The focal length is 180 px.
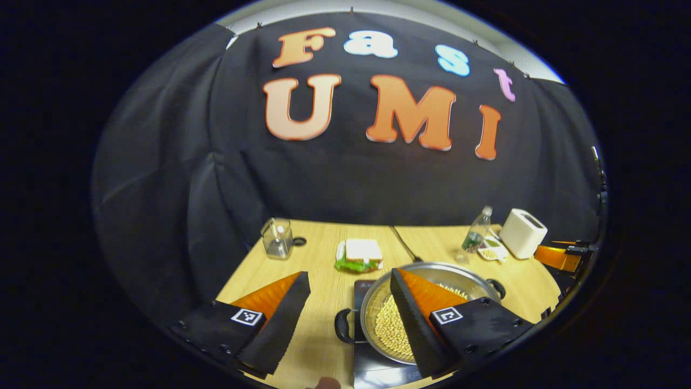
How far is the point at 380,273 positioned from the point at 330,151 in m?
0.468

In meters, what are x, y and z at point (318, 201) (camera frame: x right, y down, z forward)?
(-0.101, 0.017, 0.676)

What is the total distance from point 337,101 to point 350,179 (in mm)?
326

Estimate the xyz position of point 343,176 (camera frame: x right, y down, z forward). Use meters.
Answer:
(-0.005, -0.088, 0.624)

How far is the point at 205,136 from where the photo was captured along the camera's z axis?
524mm

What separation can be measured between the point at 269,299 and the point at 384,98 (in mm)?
634

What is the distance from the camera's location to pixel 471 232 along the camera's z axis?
33.3 centimetres

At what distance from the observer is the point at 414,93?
465 millimetres

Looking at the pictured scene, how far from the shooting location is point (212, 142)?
1.884 ft

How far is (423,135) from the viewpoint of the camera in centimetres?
53.4

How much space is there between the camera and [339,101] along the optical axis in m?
0.506

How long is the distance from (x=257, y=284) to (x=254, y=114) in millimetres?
653

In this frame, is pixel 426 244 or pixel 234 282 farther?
pixel 426 244

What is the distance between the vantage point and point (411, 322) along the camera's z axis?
0.068m

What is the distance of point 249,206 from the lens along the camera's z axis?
0.717 metres

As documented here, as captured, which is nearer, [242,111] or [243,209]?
[242,111]
